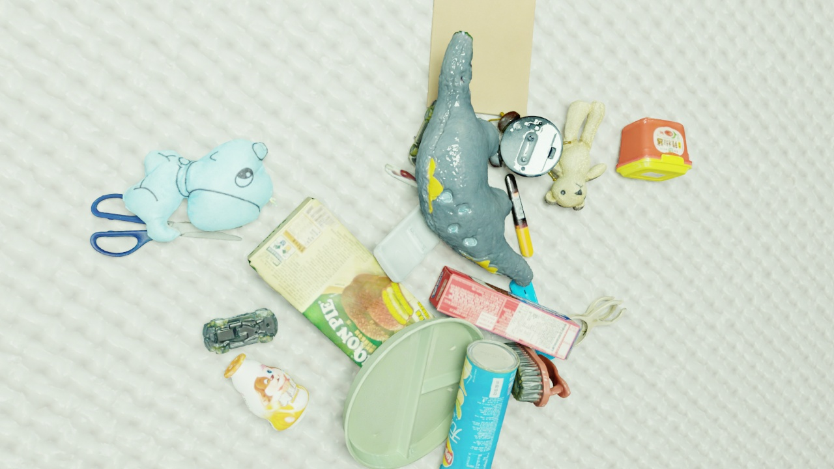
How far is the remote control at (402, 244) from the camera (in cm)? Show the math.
Edges: (382, 269), (427, 225)
Real size across the view ≈ 8.2 cm
Size in the image = sqrt((427 - 382)^2 + (269 - 225)^2) = 63 px
Focal length ≈ 600 px
Distance from the camera = focal length * real size / size in the image = 600 * 8.2 / 63 = 78.1 cm
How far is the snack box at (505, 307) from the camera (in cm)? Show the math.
Edges: (435, 286), (574, 343)
Real size across the view ≈ 20.9 cm
Size in the image = sqrt((574 - 435)^2 + (343 - 286)^2) = 150 px
Distance from the camera = focal length * real size / size in the image = 600 * 20.9 / 150 = 83.6 cm
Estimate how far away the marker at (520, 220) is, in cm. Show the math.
Edges: (509, 173), (528, 257)
Real size across the view ≈ 12.4 cm
Size in the image = sqrt((528 - 509)^2 + (257 - 173)^2) = 86 px
Distance from the camera = focal length * real size / size in the image = 600 * 12.4 / 86 = 86.5 cm
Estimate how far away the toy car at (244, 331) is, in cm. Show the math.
Edges: (203, 340), (277, 323)
Real size across the view ≈ 9.5 cm
Size in the image = sqrt((277 - 203)^2 + (340 - 323)^2) = 76 px
Distance from the camera = focal length * real size / size in the image = 600 * 9.5 / 76 = 75.0 cm
